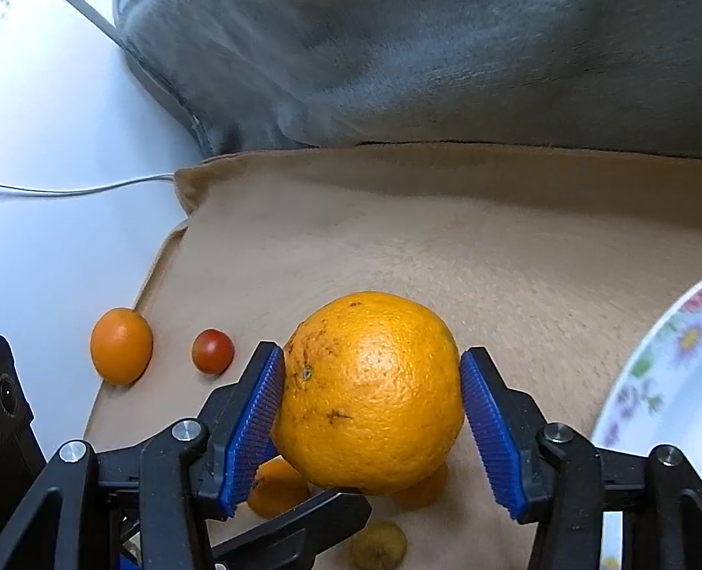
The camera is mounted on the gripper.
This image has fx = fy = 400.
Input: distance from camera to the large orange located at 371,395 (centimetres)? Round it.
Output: ~11 centimetres
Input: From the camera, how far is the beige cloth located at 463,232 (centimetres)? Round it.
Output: ~21 centimetres
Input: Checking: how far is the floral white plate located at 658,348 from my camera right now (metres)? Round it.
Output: ~0.11 metres
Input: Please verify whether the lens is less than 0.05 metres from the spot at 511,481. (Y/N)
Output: N
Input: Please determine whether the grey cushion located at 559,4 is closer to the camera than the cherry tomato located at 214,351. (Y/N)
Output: Y
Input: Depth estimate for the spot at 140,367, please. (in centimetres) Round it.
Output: ~34 centimetres
